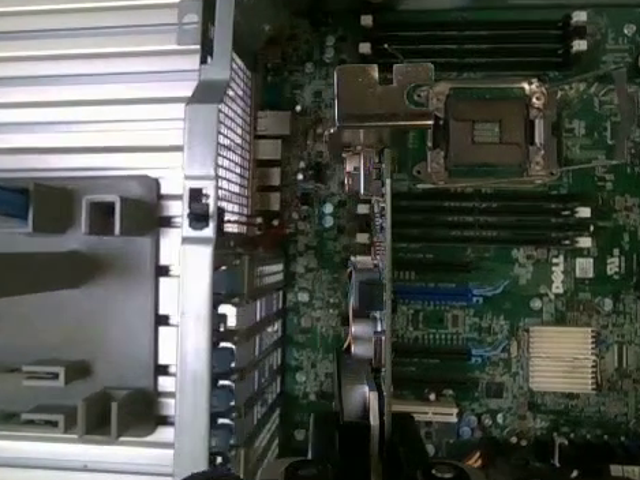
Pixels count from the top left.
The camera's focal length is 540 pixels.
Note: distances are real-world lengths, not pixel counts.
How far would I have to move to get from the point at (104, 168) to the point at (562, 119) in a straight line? Close to 14.1 inches.
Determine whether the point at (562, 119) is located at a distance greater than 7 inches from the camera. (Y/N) Y
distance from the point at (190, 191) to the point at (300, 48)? Close to 7.8 inches.
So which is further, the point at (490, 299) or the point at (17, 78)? The point at (17, 78) lies farther out.
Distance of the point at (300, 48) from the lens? Approximately 15.7 inches.
